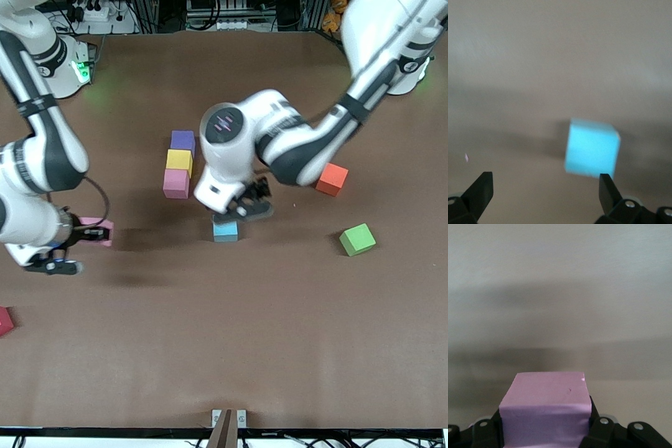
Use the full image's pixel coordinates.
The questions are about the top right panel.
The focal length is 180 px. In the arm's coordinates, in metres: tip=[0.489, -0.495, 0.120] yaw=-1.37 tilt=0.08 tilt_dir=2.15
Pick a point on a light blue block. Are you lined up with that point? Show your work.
Light blue block: pixel (592, 148)
Where the gripper would land: (556, 143)
Offset right in the image ≈ 0.048 m
Offset up in the image ≈ 0.012 m (measured parallel to the ground, though from here the point appears below the landing spot)
Image right, in the arm's axes = (cos(yaw), sin(yaw)) = (cos(-1.37), sin(-1.37)) = (0.199, -0.980)
Image up, in the arm's axes = (-sin(yaw), cos(yaw)) = (0.980, 0.199)
Move = offset right × image right + offset up × image up = 0.048 × (0.199, -0.980) + 0.012 × (0.980, 0.199) = (0.021, -0.045) m
New position = tip + move = (0.489, -0.495) + (0.021, -0.045) = (0.510, -0.540) m
Distance to move = √(0.021² + (-0.045)²) = 0.050 m
Lined up (within 0.02 m)? 0.050 ≥ 0.02, so no
